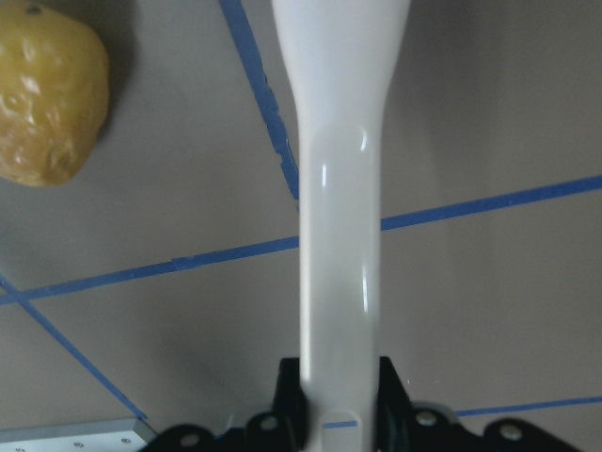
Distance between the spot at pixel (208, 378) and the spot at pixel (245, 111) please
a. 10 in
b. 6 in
a
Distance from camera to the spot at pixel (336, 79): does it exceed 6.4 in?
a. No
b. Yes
a
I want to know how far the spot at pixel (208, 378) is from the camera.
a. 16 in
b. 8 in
a
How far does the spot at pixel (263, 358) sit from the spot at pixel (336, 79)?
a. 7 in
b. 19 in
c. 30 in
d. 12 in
d
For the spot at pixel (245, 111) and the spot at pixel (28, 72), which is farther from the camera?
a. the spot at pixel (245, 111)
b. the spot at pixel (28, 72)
a
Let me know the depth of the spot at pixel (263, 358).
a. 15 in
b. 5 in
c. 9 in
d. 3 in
a
